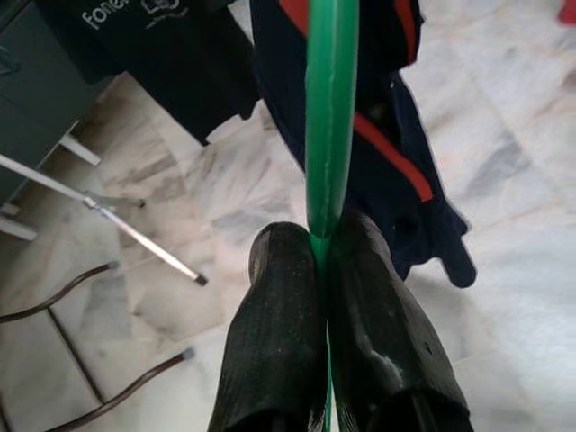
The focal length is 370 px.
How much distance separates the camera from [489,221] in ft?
2.888

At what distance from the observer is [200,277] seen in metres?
1.061

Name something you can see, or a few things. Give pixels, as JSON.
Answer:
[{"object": "green hanger", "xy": [328, 107]}]

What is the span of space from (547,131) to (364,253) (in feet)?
3.527

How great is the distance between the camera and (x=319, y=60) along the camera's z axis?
62 mm

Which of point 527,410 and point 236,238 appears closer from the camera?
point 527,410

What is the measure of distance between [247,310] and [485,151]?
103.8 centimetres

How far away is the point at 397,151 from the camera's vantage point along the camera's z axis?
31.7cm

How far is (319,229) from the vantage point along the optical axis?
0.080m

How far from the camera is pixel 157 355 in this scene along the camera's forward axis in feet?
3.381

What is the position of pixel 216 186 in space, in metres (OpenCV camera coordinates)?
(-0.255, -0.097, 1.223)

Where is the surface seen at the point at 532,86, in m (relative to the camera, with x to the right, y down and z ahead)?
(0.642, -0.345, 0.968)

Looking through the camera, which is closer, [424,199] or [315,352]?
[315,352]

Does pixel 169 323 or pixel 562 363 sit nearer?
pixel 562 363

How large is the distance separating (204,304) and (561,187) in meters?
0.963

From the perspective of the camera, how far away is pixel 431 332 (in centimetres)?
6.1

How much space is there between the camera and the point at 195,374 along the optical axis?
0.963 m

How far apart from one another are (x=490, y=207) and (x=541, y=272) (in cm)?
18.2
